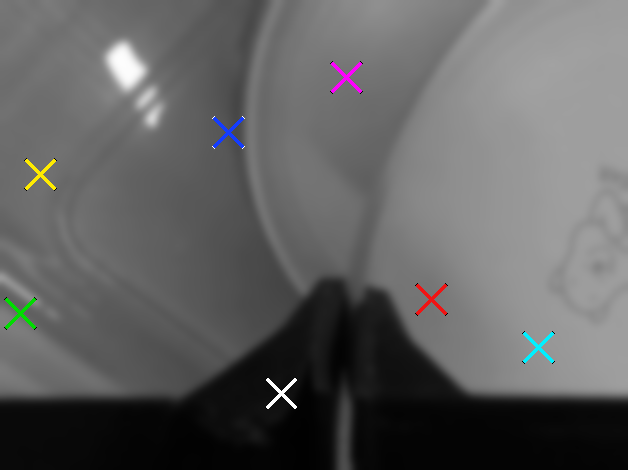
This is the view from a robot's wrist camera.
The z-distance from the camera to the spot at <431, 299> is 16 centimeters.
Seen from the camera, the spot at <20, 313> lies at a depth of 25 centimeters.
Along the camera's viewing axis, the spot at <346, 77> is 24 centimeters out.
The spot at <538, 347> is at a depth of 18 centimeters.
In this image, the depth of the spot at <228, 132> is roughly 25 centimeters.
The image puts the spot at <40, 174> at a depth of 24 centimeters.
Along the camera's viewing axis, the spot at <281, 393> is 8 centimeters out.
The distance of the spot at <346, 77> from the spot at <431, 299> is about 11 centimeters.
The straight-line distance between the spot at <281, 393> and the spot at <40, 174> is 19 centimeters.
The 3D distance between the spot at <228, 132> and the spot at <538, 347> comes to 14 centimeters.
